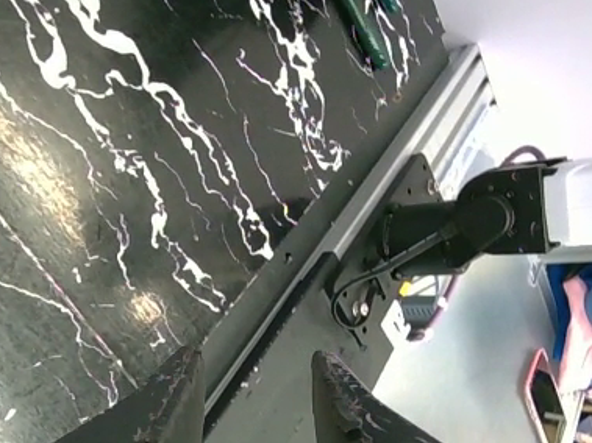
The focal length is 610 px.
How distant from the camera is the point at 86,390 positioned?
0.32 m

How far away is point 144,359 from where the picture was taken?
346 millimetres

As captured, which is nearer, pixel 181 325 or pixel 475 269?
pixel 181 325

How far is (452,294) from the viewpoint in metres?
0.63

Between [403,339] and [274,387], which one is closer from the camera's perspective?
[274,387]

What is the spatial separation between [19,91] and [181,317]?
0.16 m

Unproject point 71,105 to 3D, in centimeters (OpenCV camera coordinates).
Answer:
(-12.1, -6.2, 32.8)

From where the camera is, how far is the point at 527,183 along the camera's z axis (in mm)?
440

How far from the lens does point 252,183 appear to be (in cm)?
43.0

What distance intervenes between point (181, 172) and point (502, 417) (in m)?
0.53

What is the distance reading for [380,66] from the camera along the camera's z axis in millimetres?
567

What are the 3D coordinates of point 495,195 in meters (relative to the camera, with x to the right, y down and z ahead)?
(0.144, -0.018, 0.449)

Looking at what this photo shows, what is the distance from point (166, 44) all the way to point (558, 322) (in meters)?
0.71

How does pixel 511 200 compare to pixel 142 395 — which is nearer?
pixel 142 395

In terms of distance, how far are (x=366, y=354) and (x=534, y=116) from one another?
427 mm

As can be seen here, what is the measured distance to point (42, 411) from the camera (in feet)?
0.97

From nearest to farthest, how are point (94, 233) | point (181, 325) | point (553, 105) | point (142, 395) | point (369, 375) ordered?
point (142, 395)
point (94, 233)
point (181, 325)
point (369, 375)
point (553, 105)

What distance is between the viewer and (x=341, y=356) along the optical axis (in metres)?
0.48

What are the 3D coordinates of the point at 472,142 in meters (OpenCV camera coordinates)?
(0.199, -0.088, 0.710)

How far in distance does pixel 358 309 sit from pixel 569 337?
19.19 inches

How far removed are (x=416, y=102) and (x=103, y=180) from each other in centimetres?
37.5

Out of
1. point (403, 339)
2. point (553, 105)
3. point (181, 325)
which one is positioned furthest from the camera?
point (553, 105)

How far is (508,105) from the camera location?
778 mm
